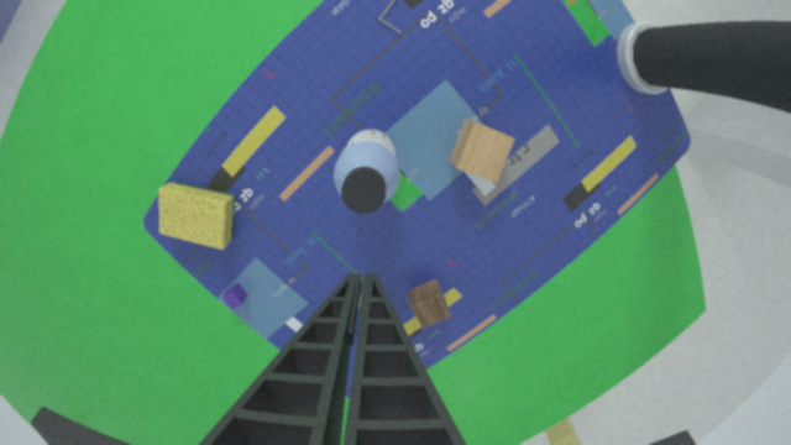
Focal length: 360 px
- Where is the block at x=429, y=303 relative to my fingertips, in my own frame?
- 0.052 m right, 0.171 m down and 0.228 m forward.
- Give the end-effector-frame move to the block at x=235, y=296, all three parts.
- 0.182 m left, 0.170 m down and 0.234 m forward.
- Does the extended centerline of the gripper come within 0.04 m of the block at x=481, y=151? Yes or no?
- No.
